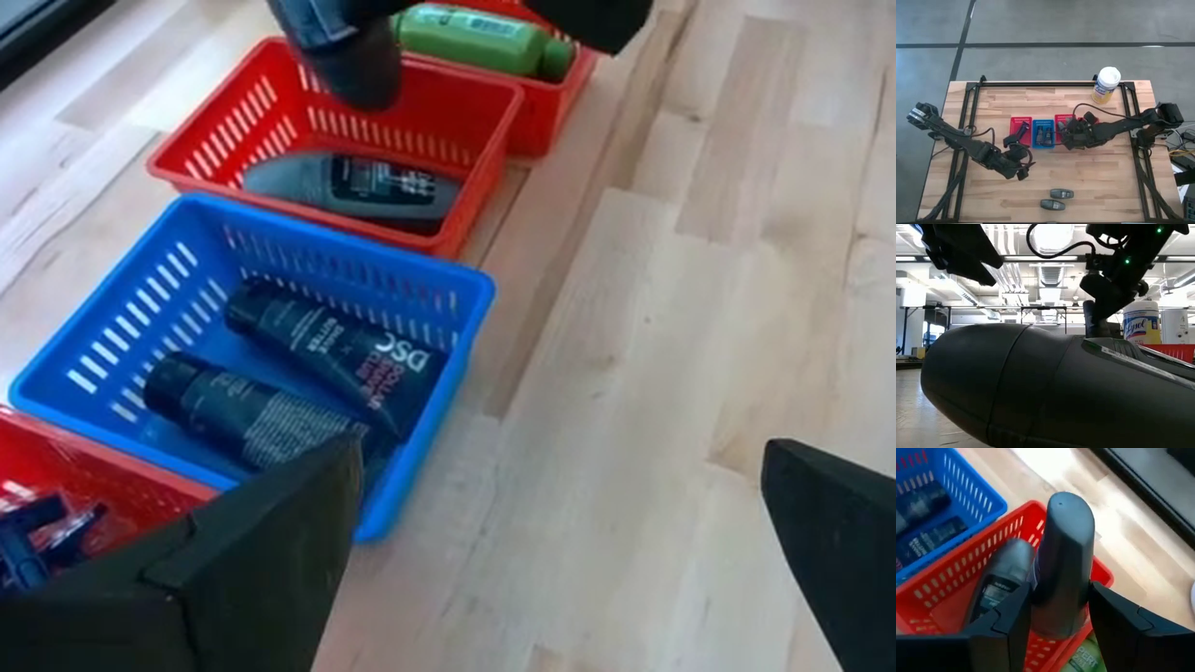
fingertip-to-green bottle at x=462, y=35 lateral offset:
Left: 3.7 centimetres
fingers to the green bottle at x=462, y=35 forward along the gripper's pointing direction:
29.9 centimetres
